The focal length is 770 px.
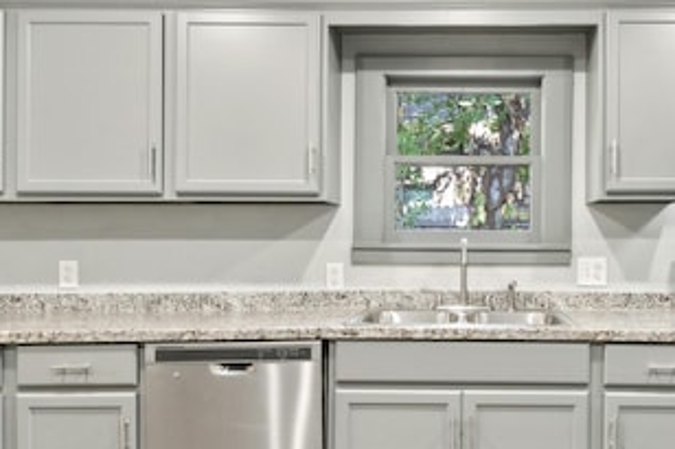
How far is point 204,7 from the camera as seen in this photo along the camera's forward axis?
3.13 m

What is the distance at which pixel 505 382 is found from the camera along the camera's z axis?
259cm

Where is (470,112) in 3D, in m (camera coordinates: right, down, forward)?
(0.60, -0.50, 3.42)

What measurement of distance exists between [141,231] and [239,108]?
2.47ft

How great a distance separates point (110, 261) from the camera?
347cm

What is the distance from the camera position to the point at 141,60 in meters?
3.16

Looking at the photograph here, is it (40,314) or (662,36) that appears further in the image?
(40,314)

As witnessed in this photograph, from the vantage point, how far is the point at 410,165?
3432mm

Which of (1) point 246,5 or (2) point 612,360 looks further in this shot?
(1) point 246,5

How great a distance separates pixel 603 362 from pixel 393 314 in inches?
38.5

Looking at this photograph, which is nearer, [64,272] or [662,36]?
[662,36]

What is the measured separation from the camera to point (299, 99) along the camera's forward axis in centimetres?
308

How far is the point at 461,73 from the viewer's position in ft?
11.0

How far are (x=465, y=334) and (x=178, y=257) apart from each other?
4.59ft

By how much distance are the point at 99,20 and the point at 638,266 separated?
7.82ft

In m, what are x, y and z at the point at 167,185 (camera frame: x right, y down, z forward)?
(-0.64, -0.15, 3.15)

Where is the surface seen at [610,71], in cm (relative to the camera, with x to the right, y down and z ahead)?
(106, -60, 287)

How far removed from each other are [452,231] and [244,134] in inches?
38.7

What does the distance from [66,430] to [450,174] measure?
181 centimetres

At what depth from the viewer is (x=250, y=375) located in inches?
106

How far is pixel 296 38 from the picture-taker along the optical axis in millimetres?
3085
